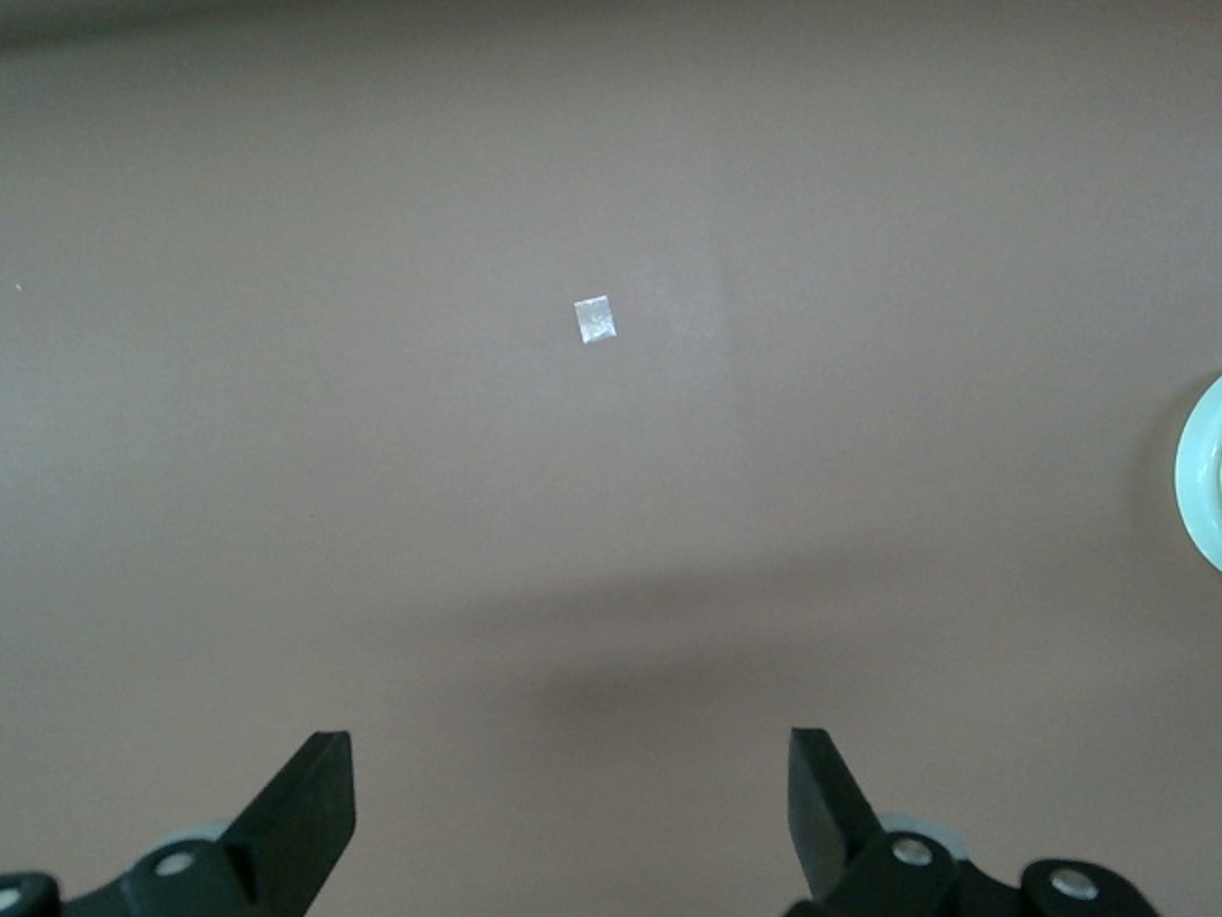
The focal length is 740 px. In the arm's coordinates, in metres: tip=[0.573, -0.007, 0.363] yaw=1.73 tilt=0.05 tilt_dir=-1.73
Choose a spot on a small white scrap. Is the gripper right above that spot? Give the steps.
Small white scrap: pixel (596, 321)
Where the gripper would land: (626, 515)
Offset right in the picture ≈ -0.018 m
Offset up in the picture ≈ 0.139 m
Picture right, in the arm's axes = (cos(yaw), sin(yaw)) = (cos(1.73), sin(1.73)) = (-0.159, 0.987)
Picture up, in the arm's axes = (-sin(yaw), cos(yaw)) = (-0.987, -0.159)
Move = offset right × picture right + offset up × picture up = -0.018 × (-0.159, 0.987) + 0.139 × (-0.987, -0.159) = (-0.134, -0.040) m
Goal = tip + move = (0.573, -0.007) + (-0.134, -0.040) = (0.439, -0.047) m
Length of the move = √((-0.134)² + (-0.040)²) = 0.140 m
Lined up (within 0.02 m)? 0.140 ≥ 0.02, so no
